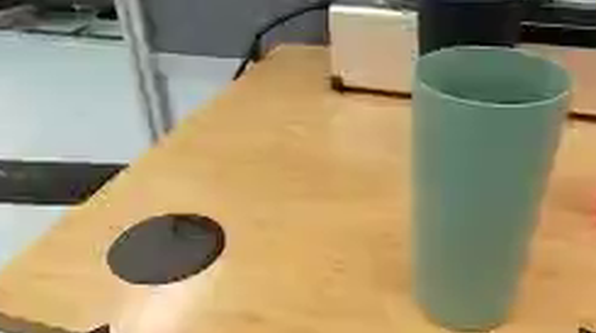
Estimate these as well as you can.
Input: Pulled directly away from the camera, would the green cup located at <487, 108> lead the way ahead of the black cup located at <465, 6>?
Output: no
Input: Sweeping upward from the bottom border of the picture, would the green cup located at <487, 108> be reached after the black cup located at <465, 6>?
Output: no
